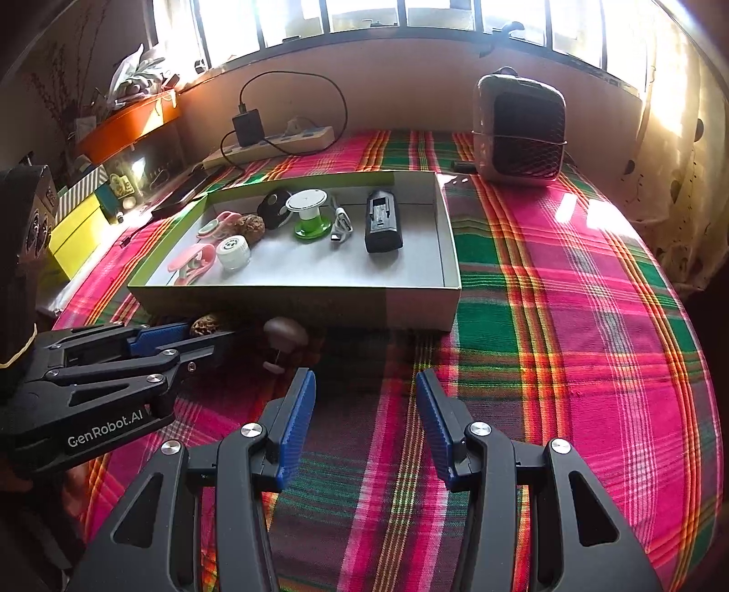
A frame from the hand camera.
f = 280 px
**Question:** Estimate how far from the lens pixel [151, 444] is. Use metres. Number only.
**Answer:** 0.119

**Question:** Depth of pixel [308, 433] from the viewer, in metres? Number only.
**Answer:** 0.125

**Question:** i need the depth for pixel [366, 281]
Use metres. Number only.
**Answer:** 0.187

